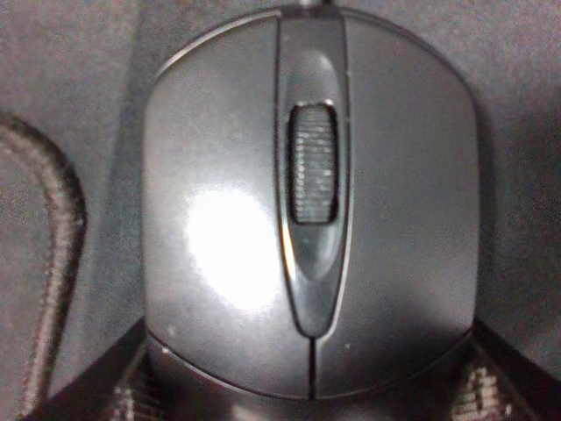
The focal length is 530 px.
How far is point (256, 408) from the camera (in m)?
0.09
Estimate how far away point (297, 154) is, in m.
0.09
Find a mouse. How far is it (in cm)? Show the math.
Pixel: (310, 168)
Edges: (142, 203), (479, 203)
Apparent size = 479 - 142 = 337 px
Real size ~ 6.0 cm
Depth = focal length * real size / apparent size = 530 * 6.0 / 337 = 9.4 cm
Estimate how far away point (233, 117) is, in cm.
9.1
